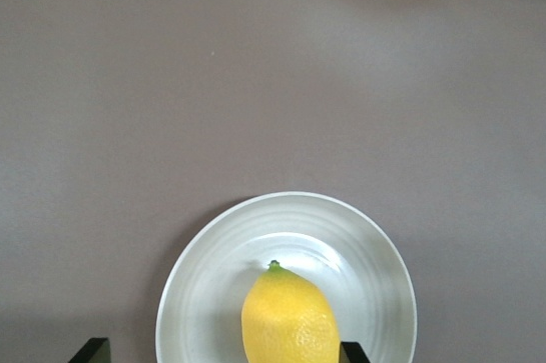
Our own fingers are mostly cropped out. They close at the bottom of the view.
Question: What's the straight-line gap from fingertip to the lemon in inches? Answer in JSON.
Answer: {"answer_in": 3}

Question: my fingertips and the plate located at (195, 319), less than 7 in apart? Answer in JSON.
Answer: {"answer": true}

